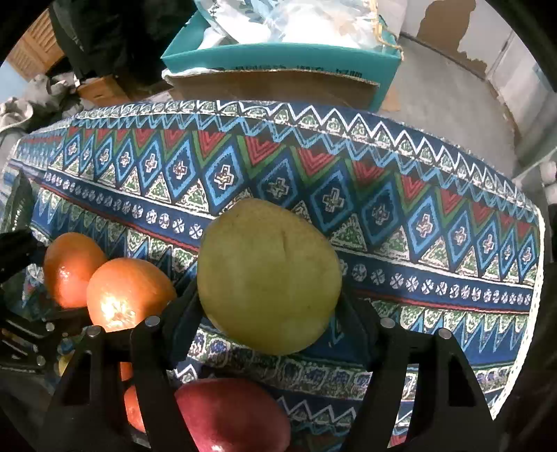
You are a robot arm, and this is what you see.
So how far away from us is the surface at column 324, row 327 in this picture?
9.2cm
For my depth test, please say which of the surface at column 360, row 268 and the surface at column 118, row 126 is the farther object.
the surface at column 118, row 126
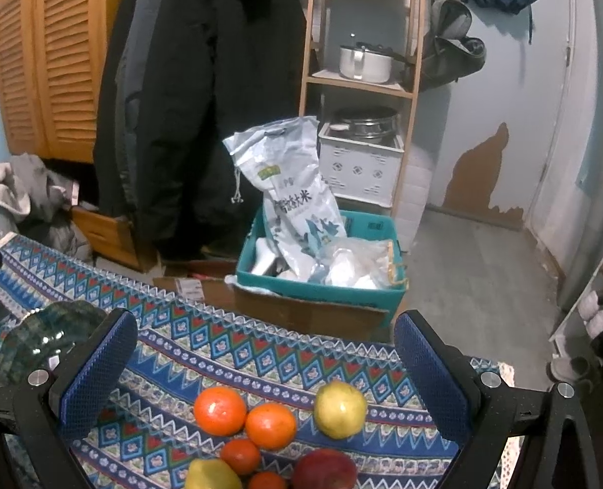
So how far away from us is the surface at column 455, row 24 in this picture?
60.4cm
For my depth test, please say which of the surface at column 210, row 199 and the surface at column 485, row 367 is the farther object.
the surface at column 210, row 199
